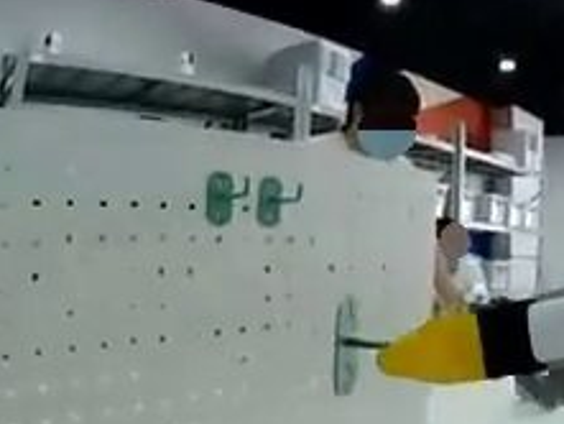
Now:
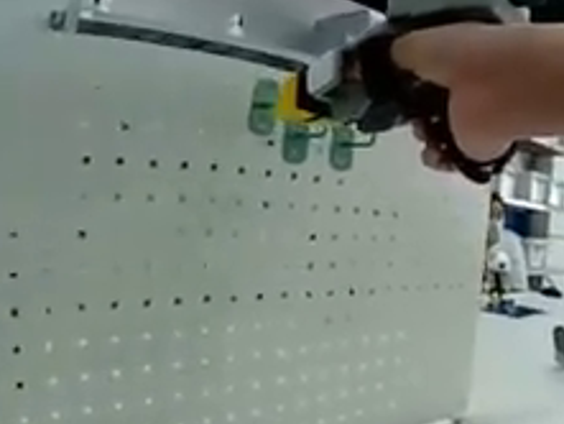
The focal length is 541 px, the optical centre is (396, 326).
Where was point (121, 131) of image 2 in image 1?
[45, 208]
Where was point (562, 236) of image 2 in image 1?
[525, 256]
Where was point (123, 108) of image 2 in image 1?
[46, 183]
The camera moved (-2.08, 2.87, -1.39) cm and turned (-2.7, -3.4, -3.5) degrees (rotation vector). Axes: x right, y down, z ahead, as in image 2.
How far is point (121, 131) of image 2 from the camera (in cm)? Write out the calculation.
Same point in image 1: (45, 208)
Lens distortion: too large to triangulate
Estimated depth: about 32.9 cm
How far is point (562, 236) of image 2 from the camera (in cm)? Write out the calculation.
Same point in image 1: (525, 256)
Lens distortion: too large to triangulate
Estimated depth: about 494.8 cm
